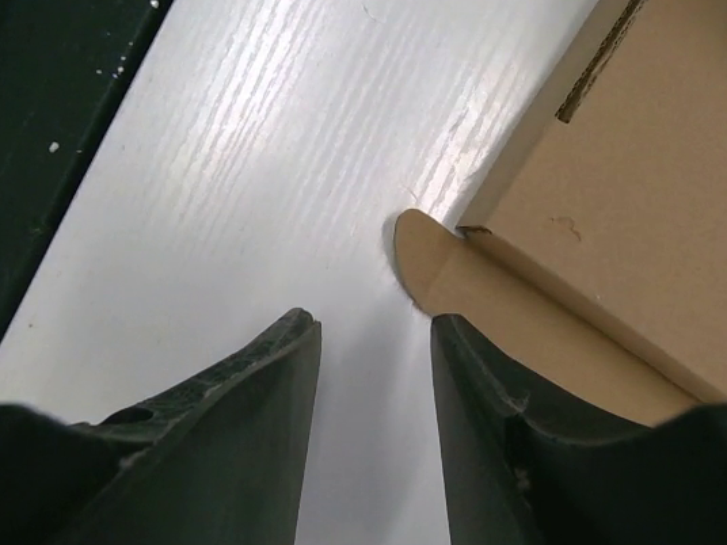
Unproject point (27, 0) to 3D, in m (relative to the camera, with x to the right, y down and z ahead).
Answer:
(-0.108, -0.087, 0.170)

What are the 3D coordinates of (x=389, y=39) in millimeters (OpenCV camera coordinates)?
(9, -80, 181)

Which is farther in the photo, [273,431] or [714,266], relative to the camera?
[714,266]

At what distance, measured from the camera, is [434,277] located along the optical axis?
0.606 ft

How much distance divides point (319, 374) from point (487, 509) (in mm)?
107

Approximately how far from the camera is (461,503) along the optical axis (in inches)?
4.19

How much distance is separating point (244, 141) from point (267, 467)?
119 mm

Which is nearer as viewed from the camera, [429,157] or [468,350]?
[468,350]

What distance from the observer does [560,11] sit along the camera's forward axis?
185mm

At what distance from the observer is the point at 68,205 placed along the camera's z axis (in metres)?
0.18

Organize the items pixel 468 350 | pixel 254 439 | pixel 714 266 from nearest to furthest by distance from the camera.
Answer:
pixel 254 439
pixel 468 350
pixel 714 266

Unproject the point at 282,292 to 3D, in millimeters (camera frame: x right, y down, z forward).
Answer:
(-27, 7, 183)

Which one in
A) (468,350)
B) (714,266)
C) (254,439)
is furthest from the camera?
(714,266)

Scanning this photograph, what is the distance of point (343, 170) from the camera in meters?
0.18

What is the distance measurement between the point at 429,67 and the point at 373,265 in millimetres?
72

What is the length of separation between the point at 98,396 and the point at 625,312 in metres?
0.17

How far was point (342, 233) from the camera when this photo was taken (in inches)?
7.23

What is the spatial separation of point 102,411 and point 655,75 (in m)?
0.21

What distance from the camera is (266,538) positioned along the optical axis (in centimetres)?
9.1

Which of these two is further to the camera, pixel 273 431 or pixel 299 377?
pixel 299 377

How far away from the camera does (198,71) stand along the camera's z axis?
17.7 centimetres

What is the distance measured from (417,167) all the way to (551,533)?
0.460 feet

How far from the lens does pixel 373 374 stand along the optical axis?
187 mm
